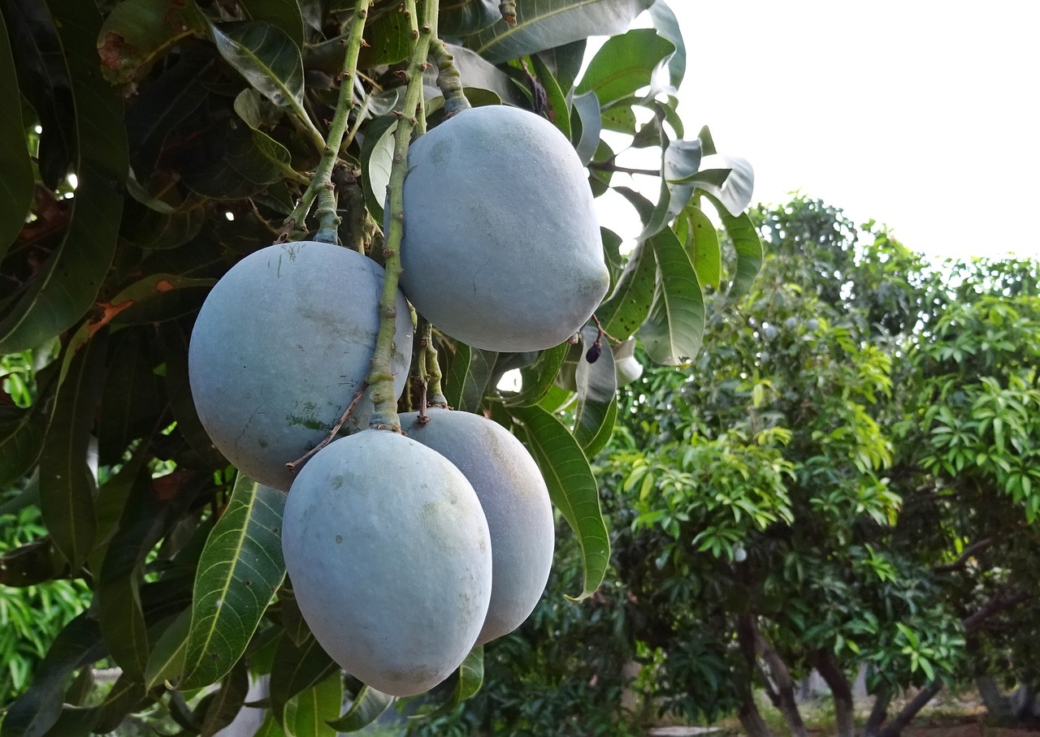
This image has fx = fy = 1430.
Grasp planning: width of the unripe mango located at (388,560) (cm)? Round it. Don't use digits.

Ten centimetres

Looking at this photo, what's the depth of the unripe mango located at (388,560) (cm)? Round it. Don't use digits.

Fifty-three centimetres

